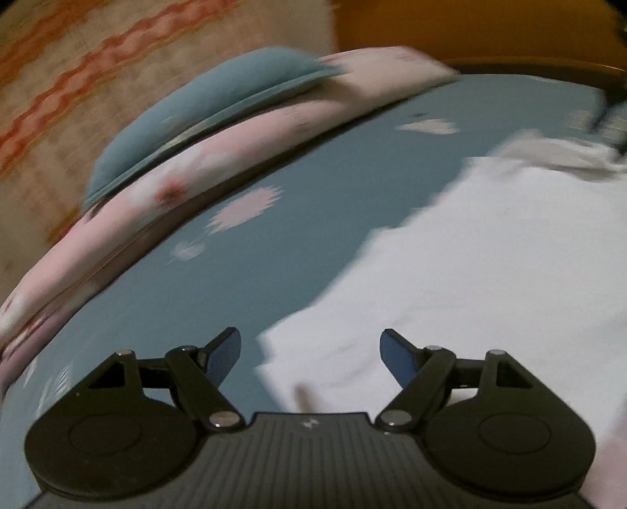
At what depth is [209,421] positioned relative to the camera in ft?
0.197

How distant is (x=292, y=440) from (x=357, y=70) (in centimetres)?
84.9

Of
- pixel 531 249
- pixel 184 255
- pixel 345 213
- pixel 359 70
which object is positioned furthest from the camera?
pixel 359 70

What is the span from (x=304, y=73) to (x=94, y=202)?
0.586m

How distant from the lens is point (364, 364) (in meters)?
0.214

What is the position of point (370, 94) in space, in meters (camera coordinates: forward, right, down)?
(0.658, 0.158, -0.441)

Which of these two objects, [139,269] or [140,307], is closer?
[140,307]

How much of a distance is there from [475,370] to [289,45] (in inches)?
99.88

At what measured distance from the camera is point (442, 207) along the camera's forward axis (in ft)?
1.020

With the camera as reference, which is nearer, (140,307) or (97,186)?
(140,307)

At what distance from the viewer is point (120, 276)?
0.605 meters

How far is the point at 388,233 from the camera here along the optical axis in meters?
0.318

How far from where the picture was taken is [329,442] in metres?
0.053

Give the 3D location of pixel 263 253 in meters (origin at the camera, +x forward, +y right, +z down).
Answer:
(0.394, -0.062, -0.015)

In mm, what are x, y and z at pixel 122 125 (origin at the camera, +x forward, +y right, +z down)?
(1580, -1311, -983)

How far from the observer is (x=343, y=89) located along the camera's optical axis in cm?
63.9

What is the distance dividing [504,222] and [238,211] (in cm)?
45.2

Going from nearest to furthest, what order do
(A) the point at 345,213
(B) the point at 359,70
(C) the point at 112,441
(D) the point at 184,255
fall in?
1. (C) the point at 112,441
2. (A) the point at 345,213
3. (D) the point at 184,255
4. (B) the point at 359,70

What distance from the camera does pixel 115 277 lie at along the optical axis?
0.616 meters

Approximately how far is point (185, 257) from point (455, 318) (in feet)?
1.487

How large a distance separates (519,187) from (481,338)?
0.211 m

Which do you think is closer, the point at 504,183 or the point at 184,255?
the point at 504,183

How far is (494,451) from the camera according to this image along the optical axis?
0.139 feet
